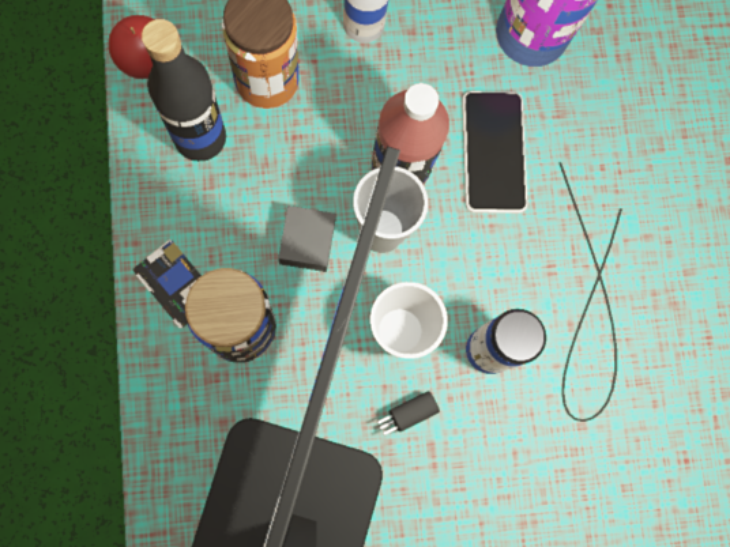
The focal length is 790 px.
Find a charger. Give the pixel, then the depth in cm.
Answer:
(411, 412), 81.2 cm

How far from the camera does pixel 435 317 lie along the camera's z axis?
0.81 metres

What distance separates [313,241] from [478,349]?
20.8 centimetres

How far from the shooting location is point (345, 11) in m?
0.89

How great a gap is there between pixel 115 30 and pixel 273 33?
0.659ft

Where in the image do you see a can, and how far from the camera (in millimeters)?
[507, 342], 735 millimeters

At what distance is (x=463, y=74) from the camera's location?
3.054 ft

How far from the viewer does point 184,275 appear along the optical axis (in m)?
0.86

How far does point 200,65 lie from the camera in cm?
75.4

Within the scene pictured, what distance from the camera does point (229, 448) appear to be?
82.2cm

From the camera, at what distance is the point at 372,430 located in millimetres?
844

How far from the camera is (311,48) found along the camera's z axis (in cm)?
92.6

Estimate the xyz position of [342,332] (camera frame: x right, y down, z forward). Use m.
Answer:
(-0.012, 0.031, 0.418)

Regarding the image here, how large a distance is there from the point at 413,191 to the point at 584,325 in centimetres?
25.3

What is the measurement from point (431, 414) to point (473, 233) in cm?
21.3

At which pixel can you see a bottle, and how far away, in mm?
[183, 94], 737 mm

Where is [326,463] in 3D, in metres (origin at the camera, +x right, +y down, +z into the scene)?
(-0.041, 0.199, 0.824)
